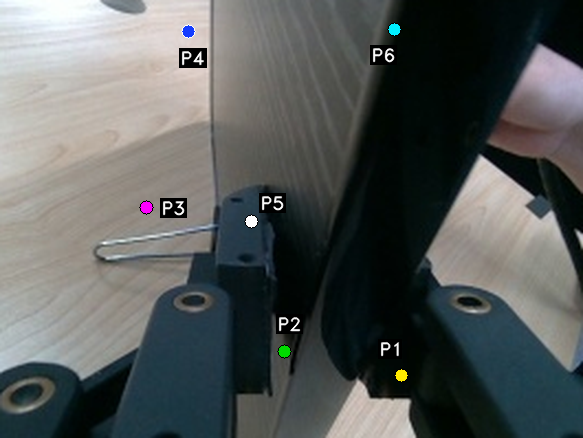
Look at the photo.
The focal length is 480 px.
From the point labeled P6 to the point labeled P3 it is 11 in.
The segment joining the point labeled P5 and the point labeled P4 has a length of 17 in.
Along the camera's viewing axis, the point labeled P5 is 4 in out.
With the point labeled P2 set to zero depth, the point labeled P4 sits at 15 in.
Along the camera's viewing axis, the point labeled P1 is 3 in out.
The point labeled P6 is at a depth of 2 in.
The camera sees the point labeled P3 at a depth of 12 in.
